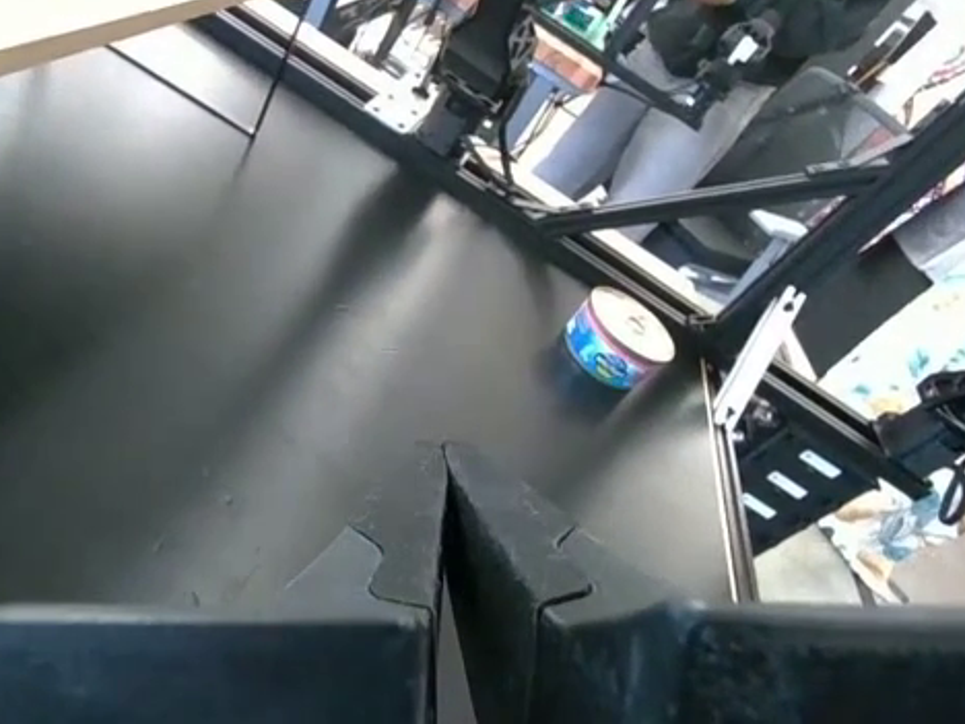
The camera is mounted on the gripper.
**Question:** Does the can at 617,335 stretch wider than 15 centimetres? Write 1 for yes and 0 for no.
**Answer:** 0

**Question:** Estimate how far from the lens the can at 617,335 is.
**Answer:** About 54 centimetres from the camera.

